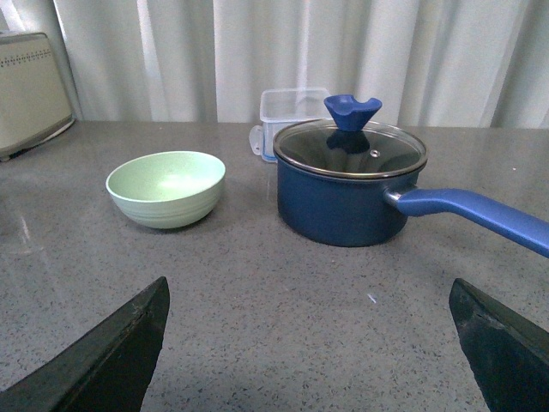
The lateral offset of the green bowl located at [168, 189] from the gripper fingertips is 6 inches to the left.
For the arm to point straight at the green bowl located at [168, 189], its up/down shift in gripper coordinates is 5 inches down.
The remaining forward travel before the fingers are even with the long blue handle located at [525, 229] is 5 inches.
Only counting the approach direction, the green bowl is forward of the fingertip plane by 13 inches.
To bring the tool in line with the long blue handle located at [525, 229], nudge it right.
